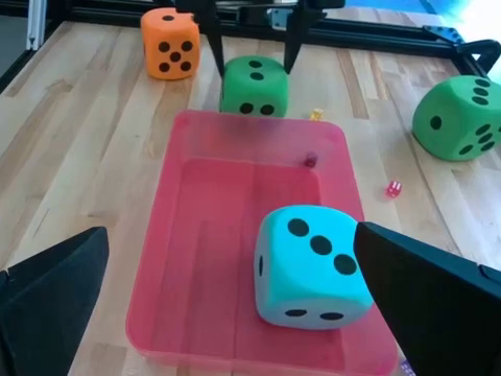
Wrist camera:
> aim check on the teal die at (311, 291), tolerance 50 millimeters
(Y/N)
N
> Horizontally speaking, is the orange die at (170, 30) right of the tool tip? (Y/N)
N
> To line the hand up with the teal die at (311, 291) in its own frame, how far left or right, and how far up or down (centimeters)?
To center the teal die at (311, 291) on the tool axis, the gripper moves 6.2 centimeters to the right and 9.6 centimeters down.
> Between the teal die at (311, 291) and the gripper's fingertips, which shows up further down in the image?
In the image, the teal die at (311, 291) appears further down.
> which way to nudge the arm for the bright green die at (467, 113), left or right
For the bright green die at (467, 113), it's right.
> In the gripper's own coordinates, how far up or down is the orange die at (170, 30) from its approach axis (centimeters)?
In the gripper frame, the vertical correction needed to align with the orange die at (170, 30) is 9.3 centimeters up.
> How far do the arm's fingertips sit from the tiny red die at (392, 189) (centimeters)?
approx 35.3 centimeters
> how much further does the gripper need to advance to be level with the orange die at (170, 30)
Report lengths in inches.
Close to 16.7 inches.
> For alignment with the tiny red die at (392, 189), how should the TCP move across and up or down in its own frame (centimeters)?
Move 20.6 centimeters to the right and 8.6 centimeters down.
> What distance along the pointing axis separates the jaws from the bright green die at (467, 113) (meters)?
Around 0.300 meters to go.
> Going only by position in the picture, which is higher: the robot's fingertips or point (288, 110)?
Point (288, 110) is higher in the picture.
